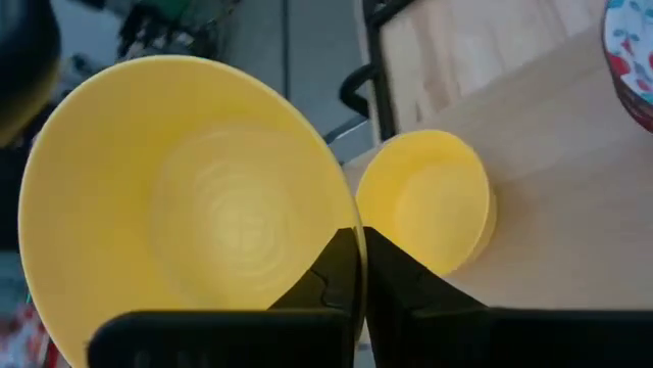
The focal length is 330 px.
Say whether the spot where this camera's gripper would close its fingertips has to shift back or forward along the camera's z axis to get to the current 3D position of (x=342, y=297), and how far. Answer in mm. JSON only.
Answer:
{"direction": "back", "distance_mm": 48}

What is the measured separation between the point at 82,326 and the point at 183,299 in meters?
0.04

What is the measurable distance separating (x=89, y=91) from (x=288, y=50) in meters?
2.90

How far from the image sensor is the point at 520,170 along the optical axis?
24.7cm

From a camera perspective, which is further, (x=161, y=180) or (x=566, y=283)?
(x=566, y=283)

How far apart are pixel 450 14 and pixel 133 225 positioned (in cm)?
53.7

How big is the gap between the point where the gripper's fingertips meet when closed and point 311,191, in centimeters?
3.3

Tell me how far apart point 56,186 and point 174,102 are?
0.181 feet

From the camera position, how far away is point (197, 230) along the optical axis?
0.15 m

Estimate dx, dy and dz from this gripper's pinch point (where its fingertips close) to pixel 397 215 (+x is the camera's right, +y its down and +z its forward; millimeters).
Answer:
(54, 7, 199)

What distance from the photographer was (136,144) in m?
0.14

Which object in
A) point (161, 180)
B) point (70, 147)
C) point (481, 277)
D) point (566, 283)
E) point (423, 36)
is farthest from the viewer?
point (423, 36)

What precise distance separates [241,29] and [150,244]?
4.16 metres

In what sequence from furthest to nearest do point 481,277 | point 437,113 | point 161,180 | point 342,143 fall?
point 342,143, point 437,113, point 481,277, point 161,180

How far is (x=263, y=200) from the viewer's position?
0.14 metres

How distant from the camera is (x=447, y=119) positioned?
0.30 meters

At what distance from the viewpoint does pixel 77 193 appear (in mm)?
131

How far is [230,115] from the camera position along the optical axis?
132 mm

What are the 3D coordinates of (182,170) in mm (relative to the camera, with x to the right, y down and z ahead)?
(-65, -8, 147)

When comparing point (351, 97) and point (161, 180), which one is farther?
point (351, 97)

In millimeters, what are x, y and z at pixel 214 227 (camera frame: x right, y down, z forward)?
(-51, 18, 147)

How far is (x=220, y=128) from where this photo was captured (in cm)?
13.8

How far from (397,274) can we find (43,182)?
13.2 cm

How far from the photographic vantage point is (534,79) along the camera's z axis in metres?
0.25

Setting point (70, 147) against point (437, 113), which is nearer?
point (70, 147)

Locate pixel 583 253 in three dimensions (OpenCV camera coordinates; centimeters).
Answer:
(16.2, 4.2, 20.8)

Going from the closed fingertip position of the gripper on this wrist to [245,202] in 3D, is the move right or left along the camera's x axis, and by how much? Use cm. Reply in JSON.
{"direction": "left", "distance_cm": 4.6}
